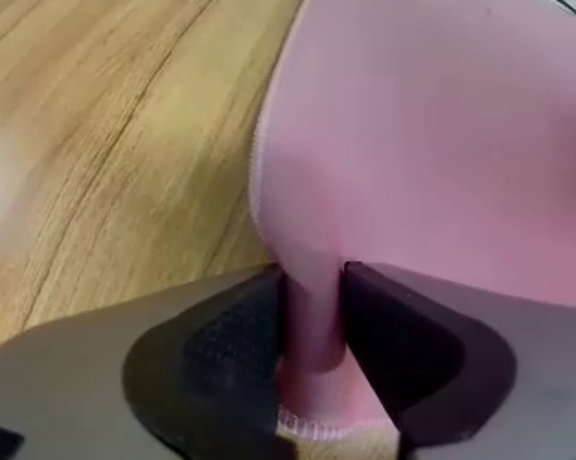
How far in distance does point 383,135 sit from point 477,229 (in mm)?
72

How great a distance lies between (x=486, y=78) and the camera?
143mm

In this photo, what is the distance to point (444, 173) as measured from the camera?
134 mm

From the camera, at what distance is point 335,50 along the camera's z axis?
0.463 ft

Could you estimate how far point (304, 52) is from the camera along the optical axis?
0.461 ft

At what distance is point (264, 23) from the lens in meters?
0.165

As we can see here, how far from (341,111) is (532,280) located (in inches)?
5.80

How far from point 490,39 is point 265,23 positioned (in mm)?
187

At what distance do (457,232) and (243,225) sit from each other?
10.8cm

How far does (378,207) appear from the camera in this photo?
5.26 inches

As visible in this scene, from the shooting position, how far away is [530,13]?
0.169 meters

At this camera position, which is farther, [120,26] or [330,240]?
[120,26]

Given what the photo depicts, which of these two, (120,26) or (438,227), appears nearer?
(438,227)

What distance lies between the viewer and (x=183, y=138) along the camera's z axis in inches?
5.64

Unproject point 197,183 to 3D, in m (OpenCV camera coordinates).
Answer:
(-0.046, -0.022, 0.139)

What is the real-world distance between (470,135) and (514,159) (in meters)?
0.034

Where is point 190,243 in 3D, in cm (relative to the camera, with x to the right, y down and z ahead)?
(-4.6, 0.8, 13.3)

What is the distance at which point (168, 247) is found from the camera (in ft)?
0.433

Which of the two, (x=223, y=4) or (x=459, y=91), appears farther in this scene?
(x=223, y=4)

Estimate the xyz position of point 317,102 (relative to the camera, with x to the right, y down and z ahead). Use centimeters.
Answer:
(1.5, -6.7, 13.6)

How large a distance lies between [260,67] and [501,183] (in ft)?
0.543
